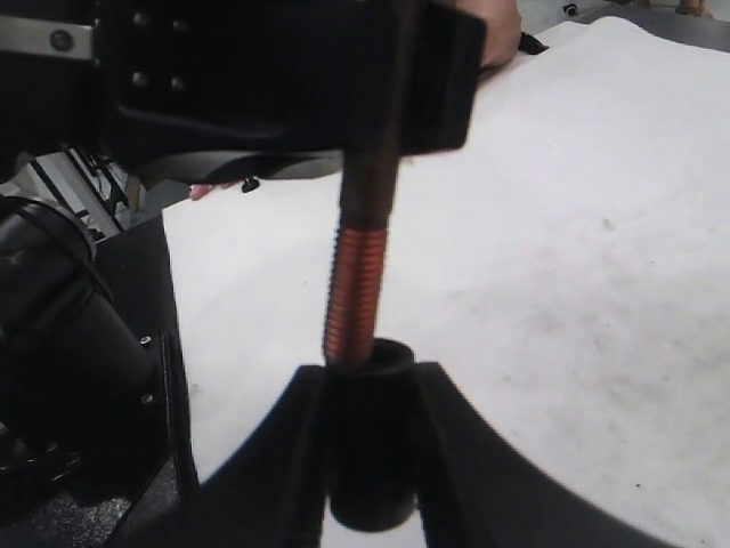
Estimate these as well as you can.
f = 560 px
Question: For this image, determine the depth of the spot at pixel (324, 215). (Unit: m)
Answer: It's about 0.556 meters away.

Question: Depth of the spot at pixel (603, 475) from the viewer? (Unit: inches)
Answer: About 10.8 inches from the camera.

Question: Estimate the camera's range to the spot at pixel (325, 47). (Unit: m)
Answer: Maybe 0.091 meters.

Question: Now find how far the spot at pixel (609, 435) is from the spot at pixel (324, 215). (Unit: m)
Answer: Roughly 0.340 meters in a straight line.

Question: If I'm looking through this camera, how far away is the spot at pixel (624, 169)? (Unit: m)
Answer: 0.465 meters from the camera.

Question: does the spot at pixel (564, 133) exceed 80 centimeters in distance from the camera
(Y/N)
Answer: N.

